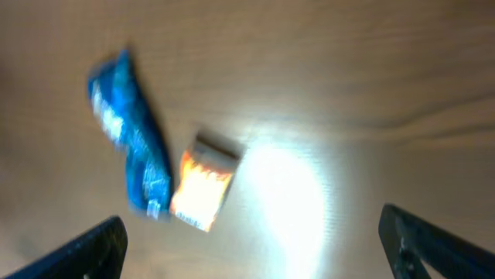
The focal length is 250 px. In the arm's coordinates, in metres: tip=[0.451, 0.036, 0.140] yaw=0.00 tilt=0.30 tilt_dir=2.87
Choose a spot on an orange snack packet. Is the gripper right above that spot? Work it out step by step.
Orange snack packet: pixel (209, 163)
Going straight down, the gripper lands at: (292, 122)
Error right in the image ≈ -0.079 m
Error up in the image ≈ -0.045 m
Image right, in the arm's axes = (cos(yaw), sin(yaw)) = (cos(0.00), sin(0.00)) = (1.000, 0.000)
Image up, in the arm's axes = (-sin(yaw), cos(yaw)) = (0.000, 1.000)
Move = error right · image right + error up · image up = -0.079 · (1.000, 0.000) + (-0.045) · (0.000, 1.000) = (-0.079, -0.045) m
Target = tip + move = (0.451, 0.036) + (-0.079, -0.045) = (0.372, -0.009) m
Distance to move = √((-0.079)² + (-0.045)²) = 0.091 m
Lined up (within 0.02 m)? 0.091 ≥ 0.02, so no
